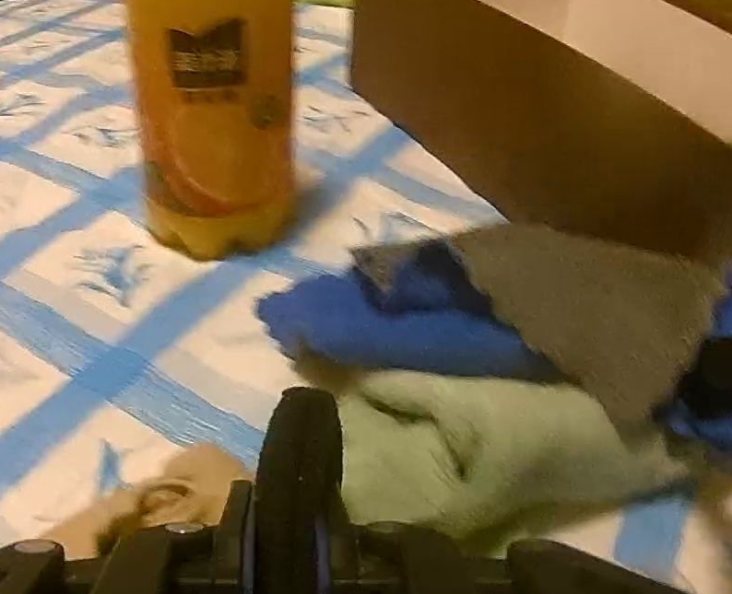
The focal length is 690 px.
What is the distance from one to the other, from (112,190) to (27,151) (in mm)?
96

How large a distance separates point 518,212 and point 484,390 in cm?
20.2

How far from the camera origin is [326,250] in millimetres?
371

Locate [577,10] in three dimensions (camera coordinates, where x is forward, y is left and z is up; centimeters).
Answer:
(60.2, -20.9, 27.5)

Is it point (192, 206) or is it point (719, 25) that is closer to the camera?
point (192, 206)

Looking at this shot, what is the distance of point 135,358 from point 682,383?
9.20 inches

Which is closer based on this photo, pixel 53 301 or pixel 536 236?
pixel 536 236

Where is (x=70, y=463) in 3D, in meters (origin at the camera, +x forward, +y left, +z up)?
(0.248, 0.116, -0.066)

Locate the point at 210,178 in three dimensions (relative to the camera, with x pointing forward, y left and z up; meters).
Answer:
(0.336, 0.077, 0.060)

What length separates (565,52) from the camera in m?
0.323

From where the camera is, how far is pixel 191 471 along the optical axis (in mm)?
236

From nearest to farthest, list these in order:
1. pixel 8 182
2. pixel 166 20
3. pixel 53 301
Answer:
pixel 166 20 → pixel 53 301 → pixel 8 182

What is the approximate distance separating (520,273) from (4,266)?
0.270m

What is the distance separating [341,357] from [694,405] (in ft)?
0.467

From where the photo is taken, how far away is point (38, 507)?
23.0 cm

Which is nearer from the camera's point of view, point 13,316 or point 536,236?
point 536,236

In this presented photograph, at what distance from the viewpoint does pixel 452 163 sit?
0.449 meters

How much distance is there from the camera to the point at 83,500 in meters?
0.236

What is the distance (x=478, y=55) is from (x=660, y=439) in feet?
0.815

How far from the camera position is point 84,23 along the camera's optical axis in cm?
67.3

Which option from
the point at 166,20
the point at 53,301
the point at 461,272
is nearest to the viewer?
the point at 461,272

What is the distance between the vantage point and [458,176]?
446mm

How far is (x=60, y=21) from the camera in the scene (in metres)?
0.683
